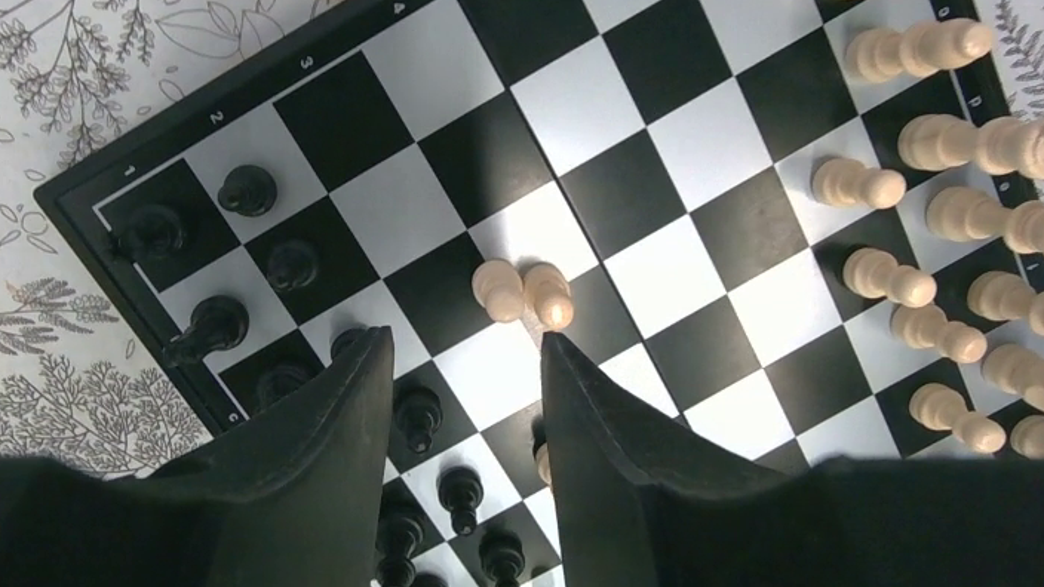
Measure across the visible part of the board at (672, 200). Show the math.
Real size ≈ 28.5 cm
Edges: (172, 378), (998, 85)
Apparent size = √((998 - 172)² + (378 - 85)²) = 876 px
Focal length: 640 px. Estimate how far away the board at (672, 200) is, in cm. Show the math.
Depth = focal length × real size / apparent size = 640 × 28.5 / 876 = 20.8 cm
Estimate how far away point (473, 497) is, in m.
0.218
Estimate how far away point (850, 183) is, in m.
0.193
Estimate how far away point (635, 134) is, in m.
0.200
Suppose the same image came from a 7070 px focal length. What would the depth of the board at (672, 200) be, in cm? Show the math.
Depth = focal length × real size / apparent size = 7070 × 28.5 / 876 = 230.0 cm
